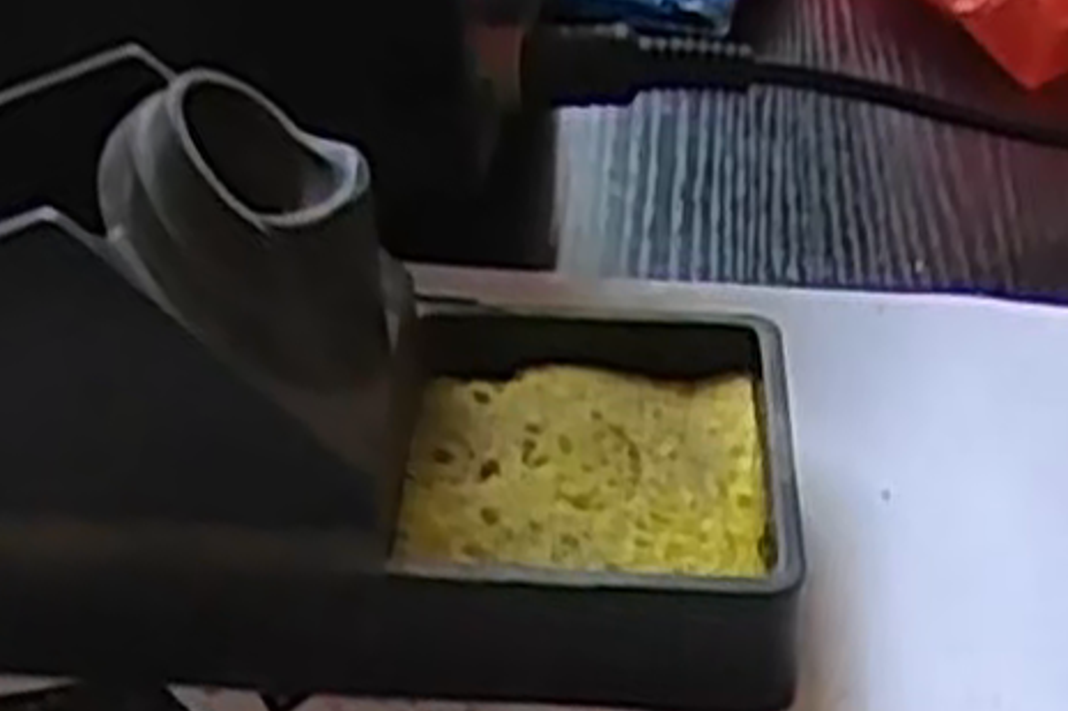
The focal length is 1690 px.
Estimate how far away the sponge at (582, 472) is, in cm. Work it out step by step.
Opposite edges: (405, 468), (767, 484)
Physical size ~ 5.9 cm
Size in the image = sqrt((767 - 405)**2 + (484 - 468)**2) = 362 px
Distance = focal length * physical size / size in the image = 1690 * 5.9 / 362 = 27.5 cm
